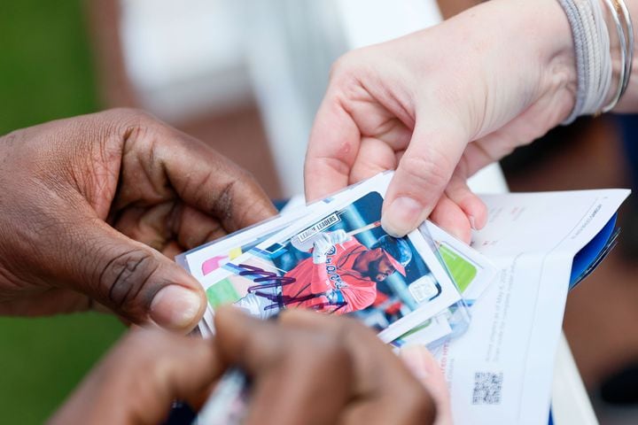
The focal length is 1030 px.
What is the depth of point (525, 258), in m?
0.34
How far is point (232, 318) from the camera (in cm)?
24.9
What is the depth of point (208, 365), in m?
0.25
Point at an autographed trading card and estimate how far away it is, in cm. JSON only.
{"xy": [340, 271], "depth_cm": 34.2}
